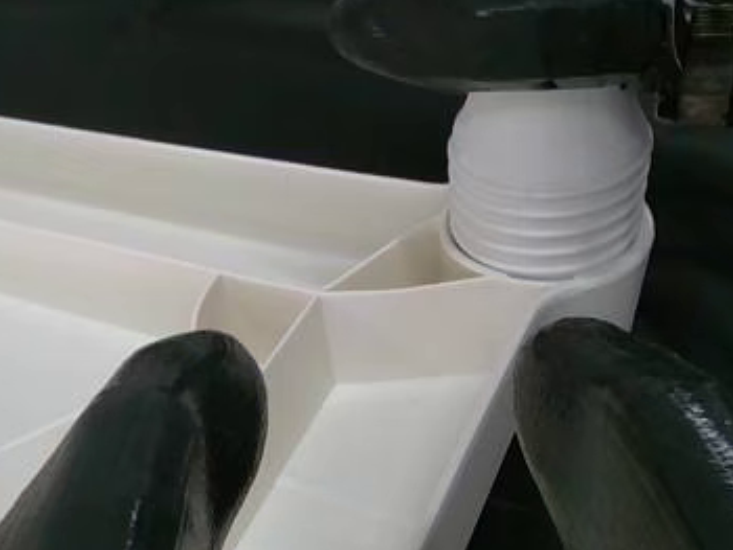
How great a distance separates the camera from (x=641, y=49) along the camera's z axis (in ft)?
0.47

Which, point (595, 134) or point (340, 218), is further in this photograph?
point (340, 218)

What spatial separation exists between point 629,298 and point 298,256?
3.65 inches

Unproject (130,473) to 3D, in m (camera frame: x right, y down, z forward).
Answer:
(-0.019, 0.016, 0.065)

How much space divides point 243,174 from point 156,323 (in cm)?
4.9

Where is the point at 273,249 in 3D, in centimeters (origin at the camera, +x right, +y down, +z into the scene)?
(-2.8, -0.7, 24.8)

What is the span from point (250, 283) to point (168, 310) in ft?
0.11

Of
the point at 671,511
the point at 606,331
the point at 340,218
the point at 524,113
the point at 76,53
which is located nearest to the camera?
the point at 671,511

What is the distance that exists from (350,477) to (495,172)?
73 mm

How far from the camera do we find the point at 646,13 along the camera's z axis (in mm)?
140

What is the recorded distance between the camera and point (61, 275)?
24.6 cm

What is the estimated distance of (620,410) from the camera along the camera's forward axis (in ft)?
0.24

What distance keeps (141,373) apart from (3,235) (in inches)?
7.66

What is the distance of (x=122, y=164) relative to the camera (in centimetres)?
26.1

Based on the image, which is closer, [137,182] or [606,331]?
[606,331]

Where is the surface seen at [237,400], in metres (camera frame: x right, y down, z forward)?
(-0.014, 0.013, 0.088)

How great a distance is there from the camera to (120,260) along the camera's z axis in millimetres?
231

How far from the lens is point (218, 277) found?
21.3 centimetres

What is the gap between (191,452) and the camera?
70 mm

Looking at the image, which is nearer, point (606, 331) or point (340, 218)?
point (606, 331)

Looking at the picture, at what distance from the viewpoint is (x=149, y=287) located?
229 millimetres

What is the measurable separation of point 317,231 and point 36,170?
109 millimetres

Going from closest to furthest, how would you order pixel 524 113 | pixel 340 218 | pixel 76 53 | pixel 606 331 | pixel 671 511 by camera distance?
pixel 671 511, pixel 606 331, pixel 524 113, pixel 340 218, pixel 76 53
